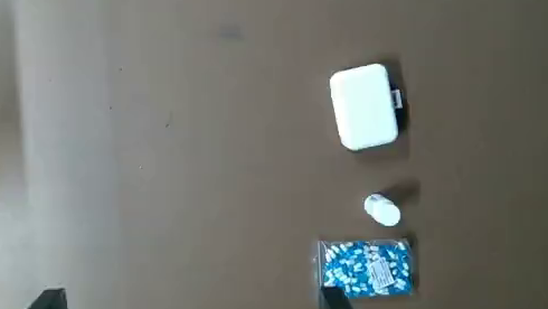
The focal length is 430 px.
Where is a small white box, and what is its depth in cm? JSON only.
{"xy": [361, 97], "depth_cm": 57.9}
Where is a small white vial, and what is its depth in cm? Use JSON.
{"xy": [379, 207], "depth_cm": 58.7}
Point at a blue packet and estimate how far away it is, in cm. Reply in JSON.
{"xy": [369, 269], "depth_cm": 62.4}
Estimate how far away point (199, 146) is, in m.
0.620
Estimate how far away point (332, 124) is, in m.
0.615
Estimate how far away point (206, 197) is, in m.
0.626
